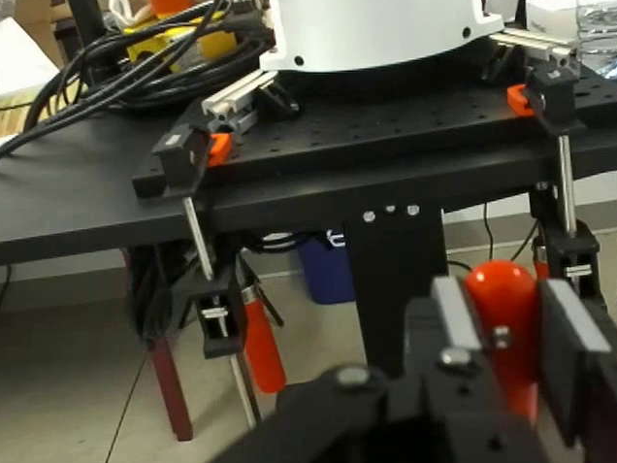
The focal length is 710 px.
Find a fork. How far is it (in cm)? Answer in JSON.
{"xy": [505, 289], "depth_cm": 16.4}
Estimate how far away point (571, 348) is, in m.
0.142
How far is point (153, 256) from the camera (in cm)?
50.6
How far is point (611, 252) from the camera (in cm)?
194.0
